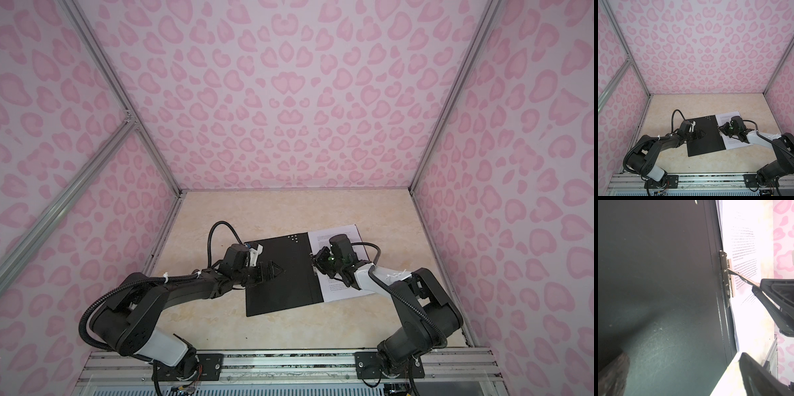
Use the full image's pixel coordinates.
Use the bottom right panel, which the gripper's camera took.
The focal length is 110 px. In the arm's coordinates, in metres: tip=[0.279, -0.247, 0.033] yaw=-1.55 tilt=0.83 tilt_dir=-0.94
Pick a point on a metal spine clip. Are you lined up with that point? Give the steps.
Metal spine clip: pixel (727, 276)
Where the gripper would land if lowered vertically: (659, 344)
Offset right in the picture ≈ 0.138 m
Offset up in the picture ≈ 0.075 m
Picture right, in the arm's axes = (cos(yaw), sin(yaw)) = (cos(-1.55), sin(-1.55)) = (0.021, -1.000)
Picture up, in the arm's axes = (-sin(yaw), cos(yaw)) = (1.000, 0.021)
Move = offset right * picture right + offset up * picture up = 0.138 * (0.021, -1.000) + 0.075 * (1.000, 0.021) = (0.078, -0.136) m
Goal = tip + move = (0.279, -0.247) + (0.078, -0.136) = (0.357, -0.383) m
Length of the move = sqrt(0.078^2 + (-0.136)^2) = 0.157 m
Lined up (within 0.02 m)? 0.157 >= 0.02, so no
